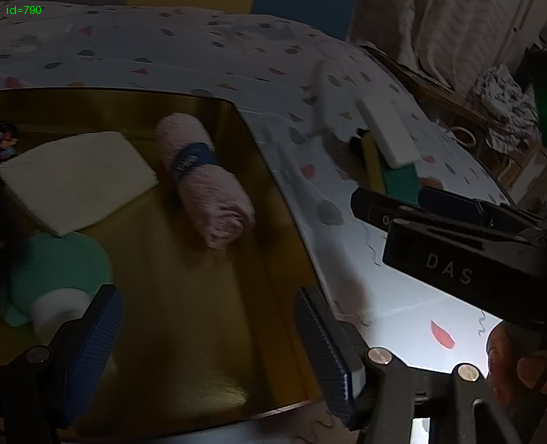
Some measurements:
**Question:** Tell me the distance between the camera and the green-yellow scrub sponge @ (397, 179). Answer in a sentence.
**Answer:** I'd say 38.2 cm.

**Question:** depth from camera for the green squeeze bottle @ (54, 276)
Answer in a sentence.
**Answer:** It's about 14.5 cm away.

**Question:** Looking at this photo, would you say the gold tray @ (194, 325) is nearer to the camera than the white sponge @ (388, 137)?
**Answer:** Yep

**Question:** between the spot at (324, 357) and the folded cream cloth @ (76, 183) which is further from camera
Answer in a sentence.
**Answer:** It's the folded cream cloth @ (76, 183).

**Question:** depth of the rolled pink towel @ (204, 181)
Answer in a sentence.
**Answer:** It's 22.3 cm away.

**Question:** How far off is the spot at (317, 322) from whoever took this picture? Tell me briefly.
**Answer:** 9.8 cm from the camera.

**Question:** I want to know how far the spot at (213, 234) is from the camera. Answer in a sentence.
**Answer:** Its depth is about 22.6 cm.

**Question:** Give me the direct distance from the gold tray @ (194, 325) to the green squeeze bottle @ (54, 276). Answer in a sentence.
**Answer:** That's roughly 9.4 cm.

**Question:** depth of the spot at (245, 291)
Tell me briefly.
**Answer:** Depth: 23.1 cm.

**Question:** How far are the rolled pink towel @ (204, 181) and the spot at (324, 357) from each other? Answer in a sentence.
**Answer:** I'd say 16.3 cm.

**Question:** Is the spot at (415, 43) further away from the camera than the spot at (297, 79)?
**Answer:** Yep

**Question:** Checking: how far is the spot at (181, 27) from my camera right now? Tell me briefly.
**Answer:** 62.3 cm, roughly.

